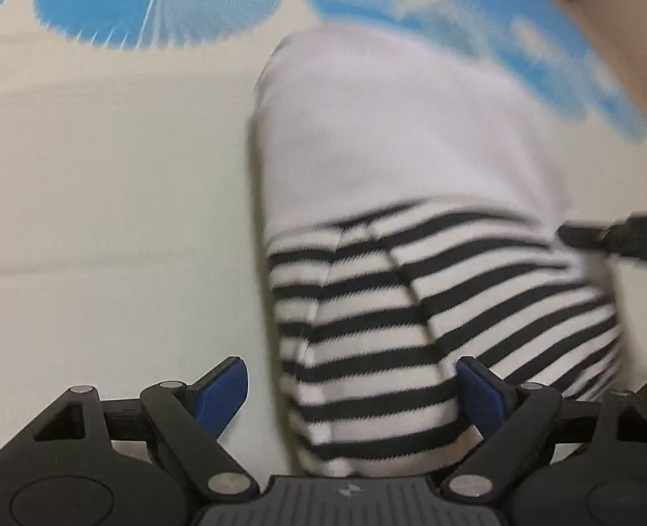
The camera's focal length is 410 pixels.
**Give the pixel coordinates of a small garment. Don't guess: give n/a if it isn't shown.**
[407, 239]

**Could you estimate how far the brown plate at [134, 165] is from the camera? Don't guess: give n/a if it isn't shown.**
n/a

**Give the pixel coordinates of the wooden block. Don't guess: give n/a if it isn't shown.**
n/a

